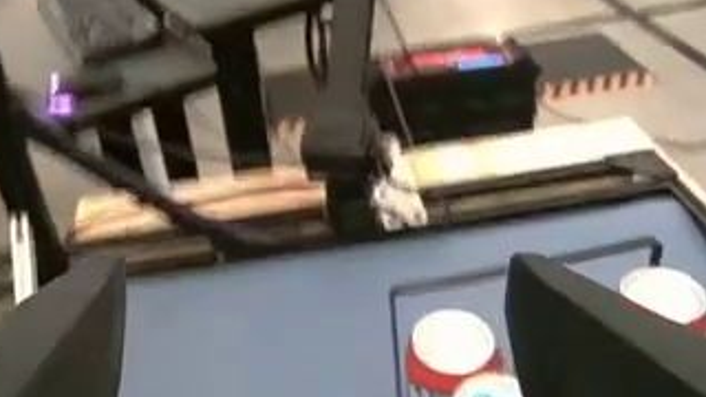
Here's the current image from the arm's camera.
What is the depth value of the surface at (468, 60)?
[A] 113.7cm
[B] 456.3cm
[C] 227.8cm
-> [C] 227.8cm
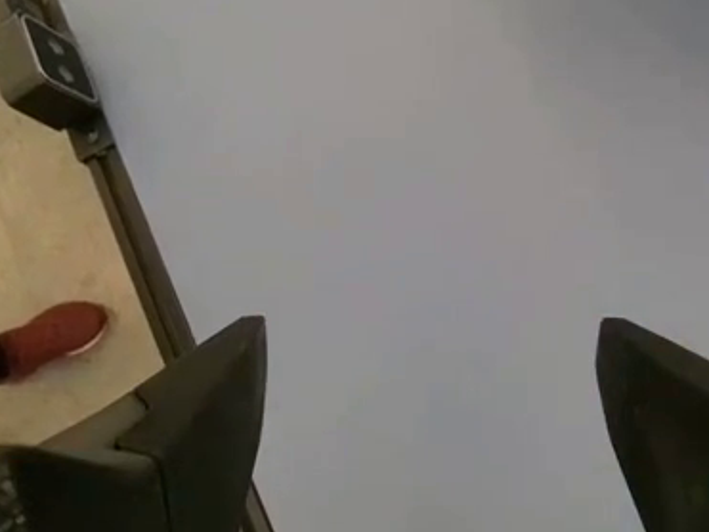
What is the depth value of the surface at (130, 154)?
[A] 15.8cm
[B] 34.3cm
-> [B] 34.3cm
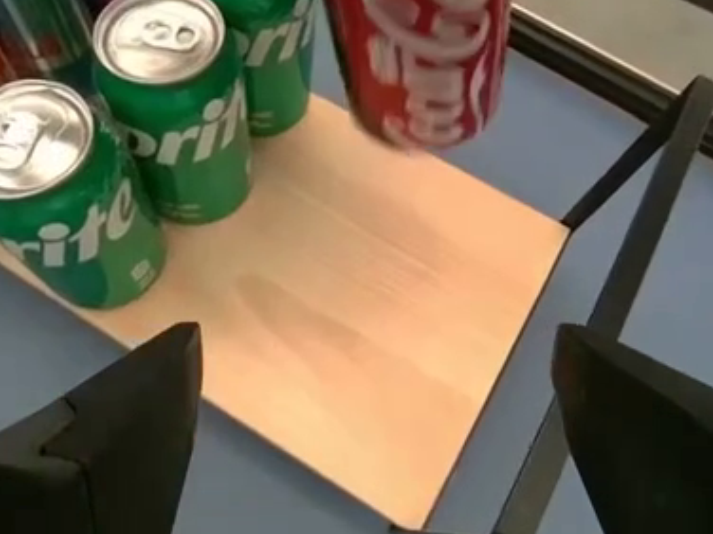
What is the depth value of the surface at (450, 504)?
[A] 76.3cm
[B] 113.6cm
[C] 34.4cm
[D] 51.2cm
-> [C] 34.4cm
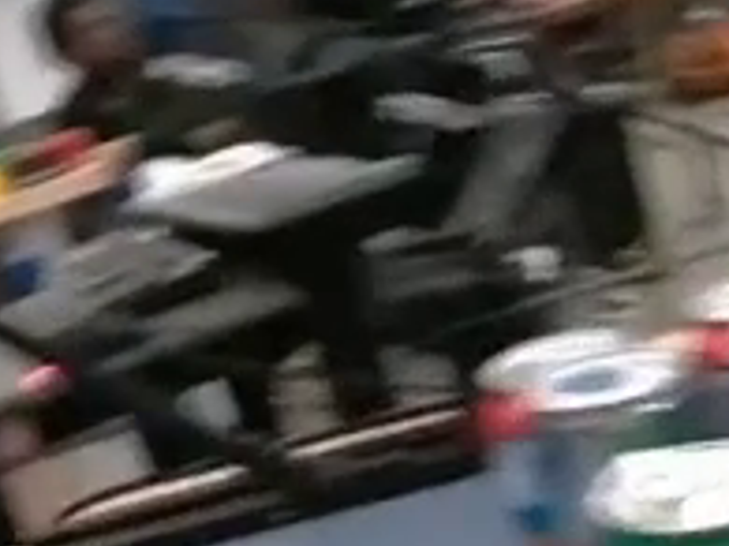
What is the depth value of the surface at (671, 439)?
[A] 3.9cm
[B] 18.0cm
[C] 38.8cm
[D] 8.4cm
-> [C] 38.8cm
